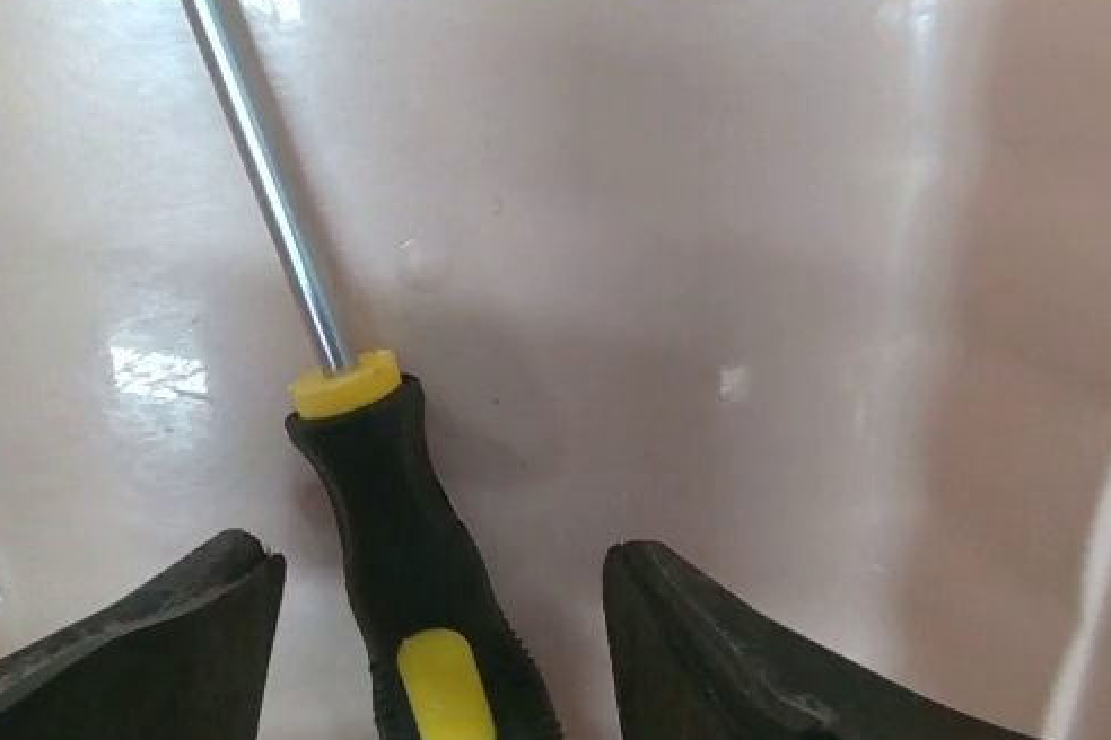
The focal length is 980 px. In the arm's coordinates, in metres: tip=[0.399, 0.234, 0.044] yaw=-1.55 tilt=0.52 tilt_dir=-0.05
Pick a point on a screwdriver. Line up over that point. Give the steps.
Screwdriver: at (459, 698)
Going straight down, the gripper lands at: (438, 548)
Gap right in the picture: about 0.004 m
Gap up in the picture: about -0.022 m
Picture right, in the arm's axes = (cos(yaw), sin(yaw)) = (cos(-1.55), sin(-1.55)) = (0.021, -1.000)
Picture up, in the arm's axes = (-sin(yaw), cos(yaw)) = (1.000, 0.021)
Move = gap right * picture right + gap up * picture up = 0.004 * (0.021, -1.000) + (-0.022) * (1.000, 0.021) = (-0.022, -0.004) m
New position = tip + move = (0.399, 0.234) + (-0.022, -0.004) = (0.377, 0.230) m
Distance to move = sqrt((-0.022)^2 + (-0.004)^2) = 0.022 m
Lined up already (within 0.02 m)? 0.022 >= 0.02, so no
